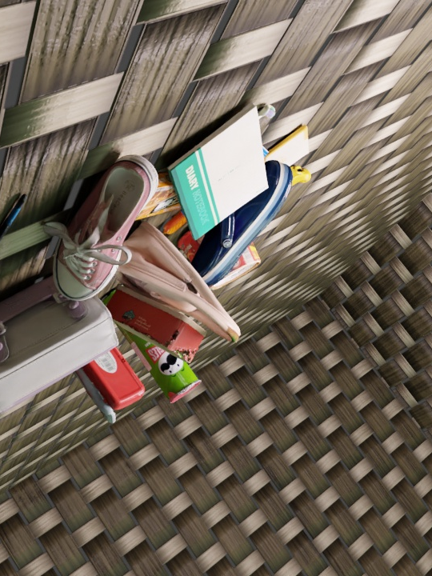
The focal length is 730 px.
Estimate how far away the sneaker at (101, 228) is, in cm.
92.7
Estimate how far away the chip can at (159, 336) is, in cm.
138.1
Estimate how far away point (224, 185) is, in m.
1.134
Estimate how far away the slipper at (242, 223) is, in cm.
124.8
